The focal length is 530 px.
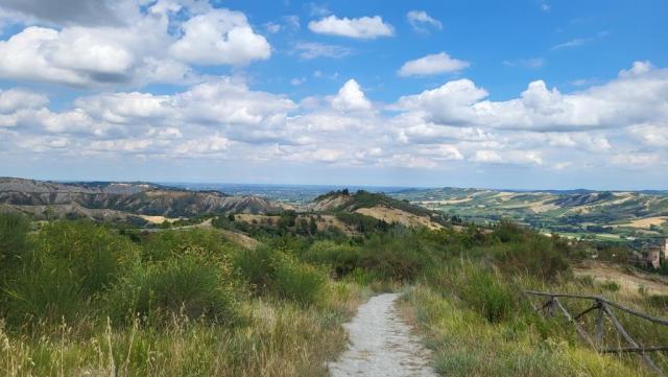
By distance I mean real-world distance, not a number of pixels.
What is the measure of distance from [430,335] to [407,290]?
11222 millimetres

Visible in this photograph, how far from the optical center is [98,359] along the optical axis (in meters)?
6.17

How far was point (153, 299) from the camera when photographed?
8.53 metres

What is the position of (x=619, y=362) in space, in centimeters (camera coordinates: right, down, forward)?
(390, 238, 730)

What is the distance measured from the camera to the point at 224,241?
19344 mm

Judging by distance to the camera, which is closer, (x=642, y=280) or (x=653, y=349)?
(x=653, y=349)

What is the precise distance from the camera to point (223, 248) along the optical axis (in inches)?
669

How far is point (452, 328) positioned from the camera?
10906 millimetres

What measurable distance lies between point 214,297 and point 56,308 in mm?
2453

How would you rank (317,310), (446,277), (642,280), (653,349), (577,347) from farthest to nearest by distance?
(642,280)
(446,277)
(317,310)
(577,347)
(653,349)

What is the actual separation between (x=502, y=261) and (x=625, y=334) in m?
17.3

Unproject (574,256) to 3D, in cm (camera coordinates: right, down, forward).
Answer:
(2244, 633, 4988)

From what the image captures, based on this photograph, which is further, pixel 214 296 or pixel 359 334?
pixel 359 334

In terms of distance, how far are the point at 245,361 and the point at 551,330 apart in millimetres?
5930

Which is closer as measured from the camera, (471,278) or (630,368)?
(630,368)

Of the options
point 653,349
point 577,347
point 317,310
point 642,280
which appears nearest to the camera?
point 653,349

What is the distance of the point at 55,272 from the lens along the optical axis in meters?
7.94

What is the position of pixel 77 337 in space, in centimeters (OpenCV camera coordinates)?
(-339, 197, 707)

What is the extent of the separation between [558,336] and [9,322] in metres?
8.61

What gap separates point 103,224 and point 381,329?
24.0ft

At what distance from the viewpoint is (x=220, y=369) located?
6293 mm

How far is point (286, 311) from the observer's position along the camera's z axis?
10539 mm

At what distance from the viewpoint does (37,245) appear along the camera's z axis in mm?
9242
